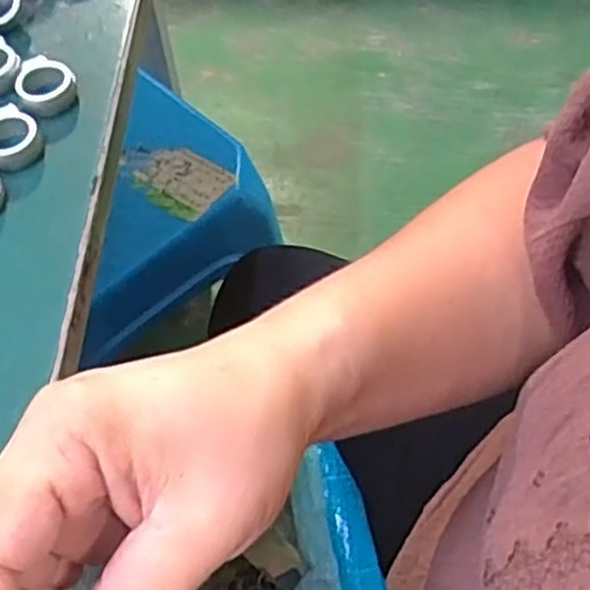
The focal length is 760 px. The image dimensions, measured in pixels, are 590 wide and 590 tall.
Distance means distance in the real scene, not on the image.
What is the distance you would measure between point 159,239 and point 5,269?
322mm

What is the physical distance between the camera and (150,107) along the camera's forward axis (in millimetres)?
685

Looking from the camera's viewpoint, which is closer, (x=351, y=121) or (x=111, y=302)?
(x=111, y=302)

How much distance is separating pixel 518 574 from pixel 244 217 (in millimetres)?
472

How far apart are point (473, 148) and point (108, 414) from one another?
47.69 inches

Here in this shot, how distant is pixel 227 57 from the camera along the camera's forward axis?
1.399m

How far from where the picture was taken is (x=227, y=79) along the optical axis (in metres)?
1.372

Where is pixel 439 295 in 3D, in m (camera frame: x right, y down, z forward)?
(0.051, 0.000, 0.273)

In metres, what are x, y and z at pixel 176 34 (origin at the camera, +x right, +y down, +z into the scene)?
(-0.217, -0.473, 1.405)

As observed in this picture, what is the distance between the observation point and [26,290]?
0.293m

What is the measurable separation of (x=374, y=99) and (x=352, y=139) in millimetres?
109

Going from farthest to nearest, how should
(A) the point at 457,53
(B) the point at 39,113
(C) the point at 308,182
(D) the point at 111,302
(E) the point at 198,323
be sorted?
1. (A) the point at 457,53
2. (C) the point at 308,182
3. (E) the point at 198,323
4. (D) the point at 111,302
5. (B) the point at 39,113

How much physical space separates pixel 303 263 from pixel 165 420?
1.377 feet

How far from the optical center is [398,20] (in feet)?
4.870

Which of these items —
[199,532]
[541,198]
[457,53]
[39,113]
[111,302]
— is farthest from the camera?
[457,53]

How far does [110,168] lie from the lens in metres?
0.334

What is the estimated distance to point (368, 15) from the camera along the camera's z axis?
1488 mm

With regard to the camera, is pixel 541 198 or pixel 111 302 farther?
pixel 111 302

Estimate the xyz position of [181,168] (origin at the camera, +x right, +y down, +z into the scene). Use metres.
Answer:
(-0.098, -0.109, 0.660)

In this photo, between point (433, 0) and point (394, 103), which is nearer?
point (394, 103)

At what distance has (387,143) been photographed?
130.4 centimetres

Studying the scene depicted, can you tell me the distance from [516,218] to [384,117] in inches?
42.21

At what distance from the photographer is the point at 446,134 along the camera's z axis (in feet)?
4.350
